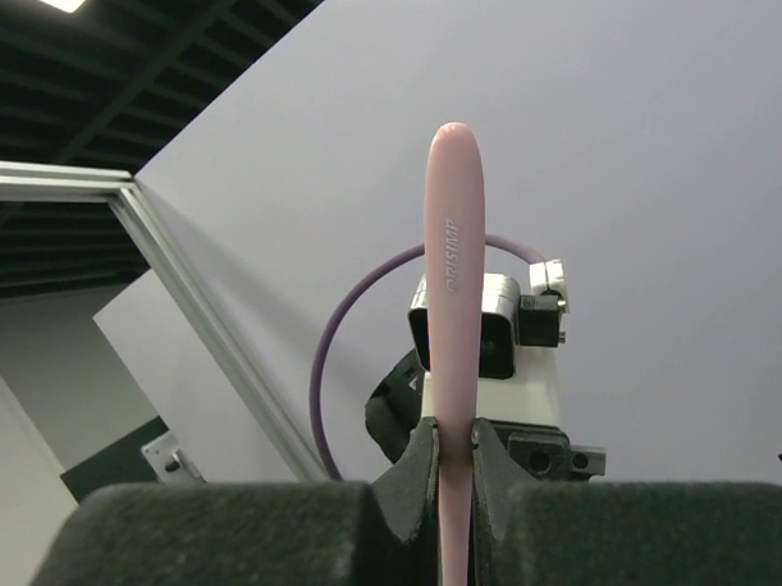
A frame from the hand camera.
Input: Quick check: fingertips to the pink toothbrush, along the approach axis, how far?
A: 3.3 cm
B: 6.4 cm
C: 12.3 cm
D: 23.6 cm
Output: A: 3.3 cm
